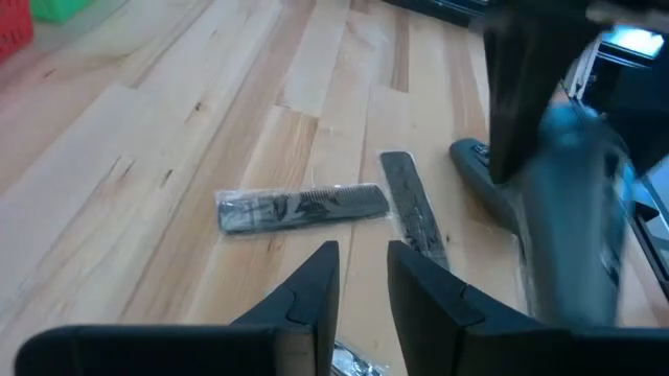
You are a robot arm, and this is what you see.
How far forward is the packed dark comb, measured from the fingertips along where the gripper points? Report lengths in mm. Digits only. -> 136
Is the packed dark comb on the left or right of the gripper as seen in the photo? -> left
